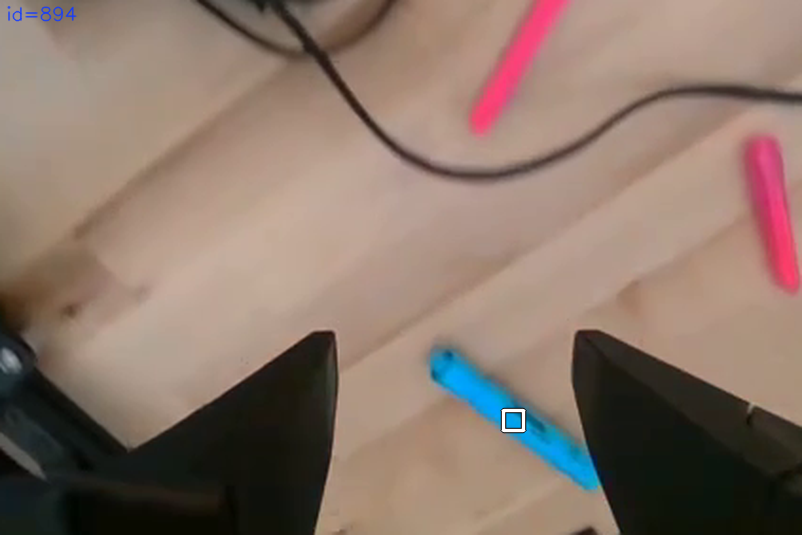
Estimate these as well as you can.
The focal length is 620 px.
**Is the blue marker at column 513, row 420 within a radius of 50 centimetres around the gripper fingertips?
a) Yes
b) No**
a)

